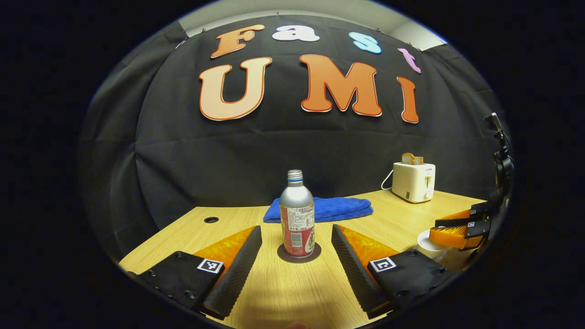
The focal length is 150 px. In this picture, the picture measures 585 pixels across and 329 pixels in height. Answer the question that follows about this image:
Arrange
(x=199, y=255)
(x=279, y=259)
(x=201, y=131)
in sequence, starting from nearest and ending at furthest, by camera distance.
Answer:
1. (x=199, y=255)
2. (x=279, y=259)
3. (x=201, y=131)

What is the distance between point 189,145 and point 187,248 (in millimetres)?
429

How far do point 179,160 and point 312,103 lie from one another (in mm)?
583

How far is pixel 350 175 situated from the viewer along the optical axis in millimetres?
583

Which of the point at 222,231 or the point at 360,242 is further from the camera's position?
the point at 222,231

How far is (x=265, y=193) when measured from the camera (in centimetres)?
54.9

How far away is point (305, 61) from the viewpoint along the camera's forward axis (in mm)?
450

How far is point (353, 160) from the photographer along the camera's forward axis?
1.867 feet

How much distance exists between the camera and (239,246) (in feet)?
0.325

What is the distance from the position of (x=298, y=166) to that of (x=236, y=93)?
1.302 ft

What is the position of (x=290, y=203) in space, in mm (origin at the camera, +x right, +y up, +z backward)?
(-2, -60, -210)

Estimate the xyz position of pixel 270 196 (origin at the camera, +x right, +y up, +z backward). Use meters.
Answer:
(-0.083, -0.130, -0.554)

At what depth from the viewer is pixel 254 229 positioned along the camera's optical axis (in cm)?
12.9

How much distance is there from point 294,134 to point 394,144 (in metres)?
0.501

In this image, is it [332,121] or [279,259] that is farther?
[332,121]

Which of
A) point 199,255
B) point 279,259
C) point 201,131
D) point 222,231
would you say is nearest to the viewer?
point 199,255

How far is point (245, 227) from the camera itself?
0.371 metres

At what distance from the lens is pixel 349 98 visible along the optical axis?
1.637 feet

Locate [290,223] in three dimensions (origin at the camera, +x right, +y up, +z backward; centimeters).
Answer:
(-0.2, -10.0, -21.4)

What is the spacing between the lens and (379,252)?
0.253 feet

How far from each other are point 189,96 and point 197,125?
6.97 inches

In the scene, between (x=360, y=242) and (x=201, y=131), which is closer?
(x=360, y=242)

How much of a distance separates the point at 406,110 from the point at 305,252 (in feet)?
2.784
